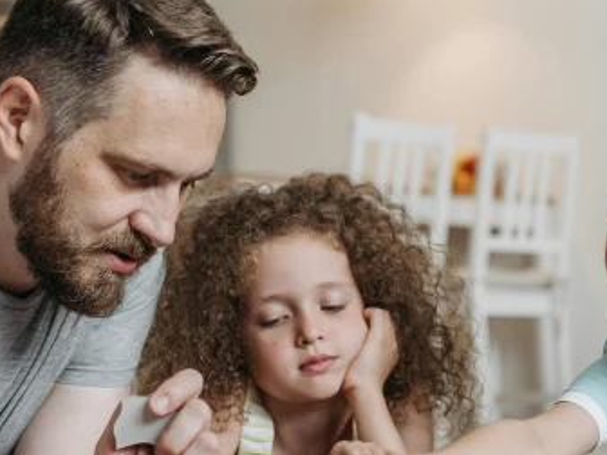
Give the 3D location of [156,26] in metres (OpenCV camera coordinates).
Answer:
(-0.13, -0.18, 1.16)

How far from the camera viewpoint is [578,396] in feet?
4.78

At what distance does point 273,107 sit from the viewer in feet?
19.8

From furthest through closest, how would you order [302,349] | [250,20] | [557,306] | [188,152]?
1. [250,20]
2. [557,306]
3. [302,349]
4. [188,152]

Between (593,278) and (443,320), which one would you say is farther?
(593,278)

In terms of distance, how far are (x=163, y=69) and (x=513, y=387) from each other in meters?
3.69

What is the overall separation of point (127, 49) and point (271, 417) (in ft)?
2.27

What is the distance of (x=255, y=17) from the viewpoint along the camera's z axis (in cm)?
608

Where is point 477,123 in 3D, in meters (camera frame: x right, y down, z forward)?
(0.65, -0.39, 4.87)

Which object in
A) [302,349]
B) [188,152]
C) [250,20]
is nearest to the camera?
[188,152]

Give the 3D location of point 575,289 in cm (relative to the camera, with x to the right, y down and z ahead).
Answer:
(94, 22, 449)

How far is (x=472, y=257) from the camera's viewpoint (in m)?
4.11

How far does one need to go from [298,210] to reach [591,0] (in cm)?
290

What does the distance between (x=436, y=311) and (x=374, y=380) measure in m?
0.27

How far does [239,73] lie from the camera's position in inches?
47.6

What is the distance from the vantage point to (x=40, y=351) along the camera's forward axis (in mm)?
1322

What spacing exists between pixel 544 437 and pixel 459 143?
358 centimetres

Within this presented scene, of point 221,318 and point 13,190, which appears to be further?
point 221,318

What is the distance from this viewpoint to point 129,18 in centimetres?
117

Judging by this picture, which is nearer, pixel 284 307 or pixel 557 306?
pixel 284 307

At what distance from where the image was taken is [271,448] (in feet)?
5.53

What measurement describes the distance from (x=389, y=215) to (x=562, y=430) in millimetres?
535

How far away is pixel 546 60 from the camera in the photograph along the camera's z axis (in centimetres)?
458
